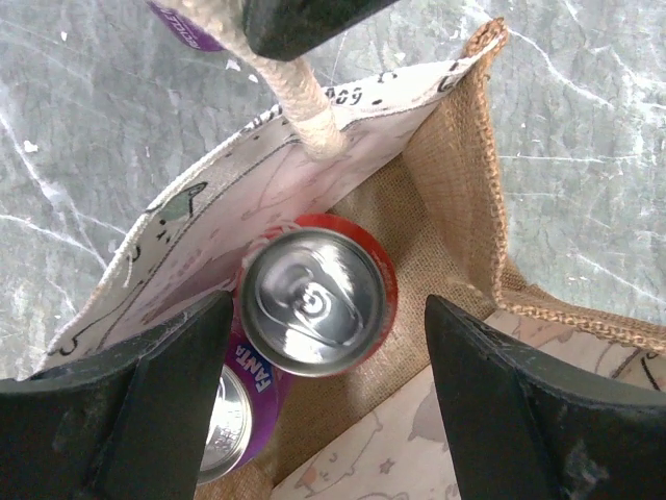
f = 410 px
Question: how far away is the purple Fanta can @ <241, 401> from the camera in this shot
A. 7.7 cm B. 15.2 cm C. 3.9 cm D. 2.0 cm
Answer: B. 15.2 cm

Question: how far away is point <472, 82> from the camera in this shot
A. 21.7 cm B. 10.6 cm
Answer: B. 10.6 cm

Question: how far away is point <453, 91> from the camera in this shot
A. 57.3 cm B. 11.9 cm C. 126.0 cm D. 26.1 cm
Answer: B. 11.9 cm

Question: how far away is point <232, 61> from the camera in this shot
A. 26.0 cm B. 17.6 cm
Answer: A. 26.0 cm

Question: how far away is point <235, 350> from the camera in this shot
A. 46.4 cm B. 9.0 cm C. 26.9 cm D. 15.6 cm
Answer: D. 15.6 cm

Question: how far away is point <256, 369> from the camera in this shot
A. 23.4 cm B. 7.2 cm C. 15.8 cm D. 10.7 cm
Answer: C. 15.8 cm

